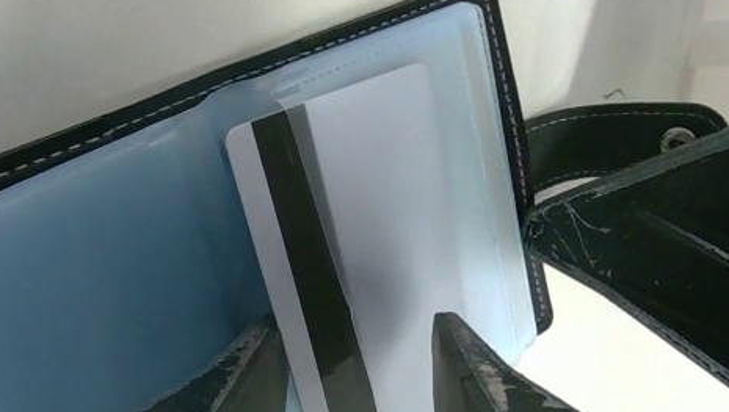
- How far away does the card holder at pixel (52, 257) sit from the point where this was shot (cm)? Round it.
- Roughly 12cm.
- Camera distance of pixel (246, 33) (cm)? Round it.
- Roughly 14cm.
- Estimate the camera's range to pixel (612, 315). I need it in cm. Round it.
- Roughly 23cm.
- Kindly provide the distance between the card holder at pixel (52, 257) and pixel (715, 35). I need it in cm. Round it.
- Roughly 21cm.
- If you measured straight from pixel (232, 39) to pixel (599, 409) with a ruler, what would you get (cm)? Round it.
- Roughly 18cm.
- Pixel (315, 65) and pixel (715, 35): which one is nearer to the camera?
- Pixel (315, 65).
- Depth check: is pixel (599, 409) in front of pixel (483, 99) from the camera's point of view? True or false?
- False.
